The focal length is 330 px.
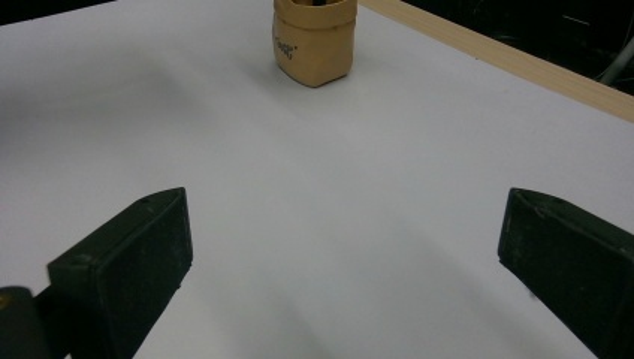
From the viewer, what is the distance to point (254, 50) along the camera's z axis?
1.200ft

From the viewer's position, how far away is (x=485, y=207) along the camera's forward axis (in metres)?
0.223

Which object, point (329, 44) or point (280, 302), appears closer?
point (280, 302)

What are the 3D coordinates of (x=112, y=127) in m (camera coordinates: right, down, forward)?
(-0.174, -0.044, 0.275)

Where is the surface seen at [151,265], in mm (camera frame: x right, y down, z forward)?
(-37, 19, 72)

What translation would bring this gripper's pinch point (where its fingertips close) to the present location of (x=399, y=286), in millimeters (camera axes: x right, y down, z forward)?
(39, 55, 73)

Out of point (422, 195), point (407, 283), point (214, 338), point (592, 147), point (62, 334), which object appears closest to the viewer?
point (62, 334)

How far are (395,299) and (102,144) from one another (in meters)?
0.251

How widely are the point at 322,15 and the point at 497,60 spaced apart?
9.66 inches

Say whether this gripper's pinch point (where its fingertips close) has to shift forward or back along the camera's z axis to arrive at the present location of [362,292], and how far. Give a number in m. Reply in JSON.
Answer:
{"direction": "forward", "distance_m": 0.070}

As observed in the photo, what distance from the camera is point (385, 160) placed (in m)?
0.251

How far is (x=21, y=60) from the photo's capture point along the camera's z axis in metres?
0.347

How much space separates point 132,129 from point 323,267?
0.203 meters

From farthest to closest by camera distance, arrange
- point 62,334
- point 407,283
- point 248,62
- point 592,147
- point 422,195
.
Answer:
point 248,62, point 592,147, point 422,195, point 407,283, point 62,334

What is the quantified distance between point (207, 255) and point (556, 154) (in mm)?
273

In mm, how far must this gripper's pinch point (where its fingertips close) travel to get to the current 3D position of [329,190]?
119

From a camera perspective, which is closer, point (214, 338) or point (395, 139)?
point (214, 338)

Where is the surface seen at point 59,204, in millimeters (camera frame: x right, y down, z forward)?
(-177, 17, 221)

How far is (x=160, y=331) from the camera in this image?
0.550 feet

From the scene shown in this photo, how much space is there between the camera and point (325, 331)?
0.553 ft

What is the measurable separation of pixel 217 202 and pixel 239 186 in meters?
0.020

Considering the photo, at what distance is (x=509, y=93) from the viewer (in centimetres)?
31.1

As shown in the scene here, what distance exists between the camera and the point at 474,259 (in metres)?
0.196

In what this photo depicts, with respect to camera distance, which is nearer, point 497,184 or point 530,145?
point 497,184

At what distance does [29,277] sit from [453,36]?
1.594ft

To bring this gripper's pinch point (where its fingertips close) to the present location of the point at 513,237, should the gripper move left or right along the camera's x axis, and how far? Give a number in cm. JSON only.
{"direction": "right", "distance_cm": 4.2}

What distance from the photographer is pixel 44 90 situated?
31.1 cm
